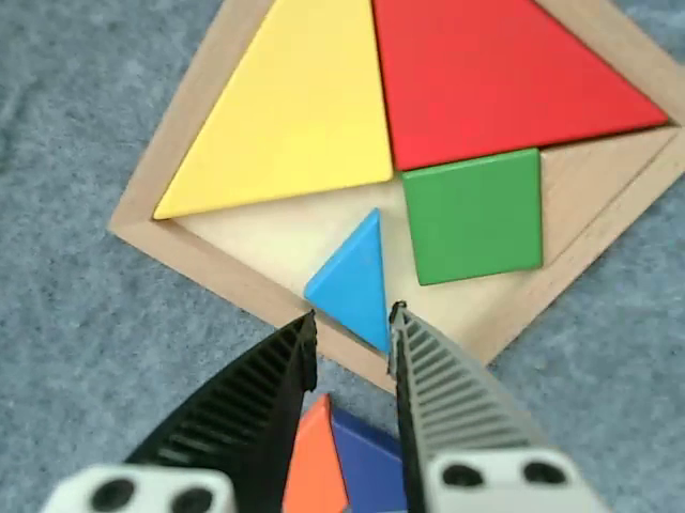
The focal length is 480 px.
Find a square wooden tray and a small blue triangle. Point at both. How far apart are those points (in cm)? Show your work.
Square wooden tray: pixel (215, 268), depth ≈ 14.4 cm
Small blue triangle: pixel (353, 282), depth ≈ 14.3 cm
Offset across the image ≈ 4.1 cm
Depth offset = 14.4 − 14.3 = 0.1 cm
Total distance = √(offset across the image² + depth offset²) = √(4.1² + 0.1²) = 4.1 cm
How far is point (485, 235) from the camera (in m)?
0.135
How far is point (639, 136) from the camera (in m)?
0.124
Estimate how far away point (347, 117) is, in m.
0.123
